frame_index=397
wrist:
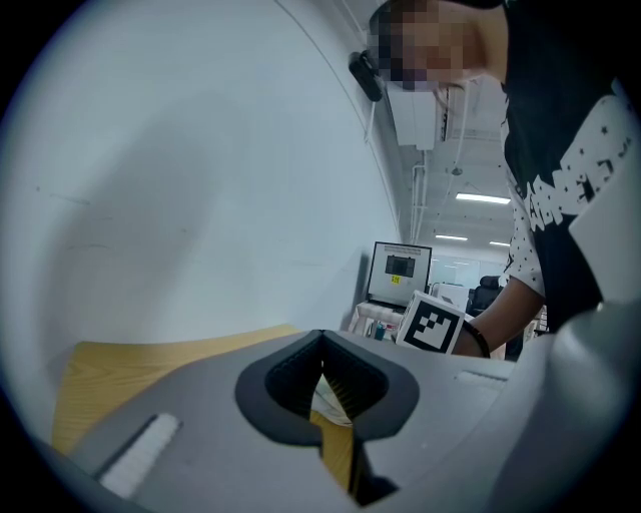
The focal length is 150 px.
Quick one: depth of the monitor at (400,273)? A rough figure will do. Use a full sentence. The camera is separated from the monitor at (400,273) by 99 cm.
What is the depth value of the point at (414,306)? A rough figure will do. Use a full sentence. The range from the camera to the point at (414,306) is 15 cm.
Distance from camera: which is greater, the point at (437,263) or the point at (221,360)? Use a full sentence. Out of the point at (437,263) and the point at (221,360), the one further from the camera is the point at (437,263).
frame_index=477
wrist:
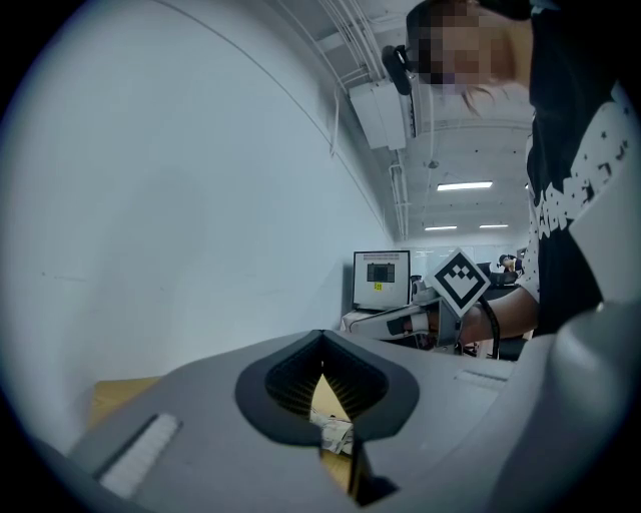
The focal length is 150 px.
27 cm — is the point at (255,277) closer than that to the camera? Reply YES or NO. NO
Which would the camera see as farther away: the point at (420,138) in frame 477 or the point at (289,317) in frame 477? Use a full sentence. Ranking the point at (420,138) in frame 477 and the point at (289,317) in frame 477 by depth, the farther comes out as the point at (420,138) in frame 477.
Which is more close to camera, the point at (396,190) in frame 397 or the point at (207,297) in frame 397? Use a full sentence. Between the point at (396,190) in frame 397 and the point at (207,297) in frame 397, the one more in the foreground is the point at (207,297) in frame 397.
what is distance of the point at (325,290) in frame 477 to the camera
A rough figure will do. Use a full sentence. The estimated depth of the point at (325,290) in frame 477 from the camera is 98 cm.
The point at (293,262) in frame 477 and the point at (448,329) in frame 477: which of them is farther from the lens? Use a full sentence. Checking the point at (293,262) in frame 477 against the point at (448,329) in frame 477, the farther from the camera turns out to be the point at (293,262) in frame 477.
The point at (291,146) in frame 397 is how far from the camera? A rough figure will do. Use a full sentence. The distance between the lens and the point at (291,146) in frame 397 is 45 cm.
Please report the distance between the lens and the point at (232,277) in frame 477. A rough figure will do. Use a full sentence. The depth at the point at (232,277) in frame 477 is 45 cm.
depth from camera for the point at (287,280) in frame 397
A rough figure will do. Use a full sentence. From where the picture was taken, the point at (287,280) in frame 397 is about 52 cm away.
